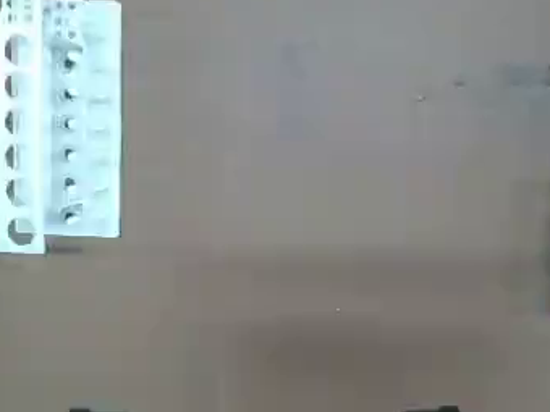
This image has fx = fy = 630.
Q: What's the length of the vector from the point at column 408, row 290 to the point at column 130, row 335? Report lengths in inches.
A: ~10.8 in
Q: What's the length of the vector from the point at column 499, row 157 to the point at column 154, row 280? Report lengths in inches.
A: ~13.6 in
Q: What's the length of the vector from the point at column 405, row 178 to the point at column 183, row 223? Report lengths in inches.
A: ~8.4 in
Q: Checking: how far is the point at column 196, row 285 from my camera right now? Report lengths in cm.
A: Close to 60.8 cm.
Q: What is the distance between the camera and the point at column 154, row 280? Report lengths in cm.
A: Roughly 61.1 cm from the viewpoint.
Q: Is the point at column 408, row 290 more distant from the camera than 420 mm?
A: Yes.
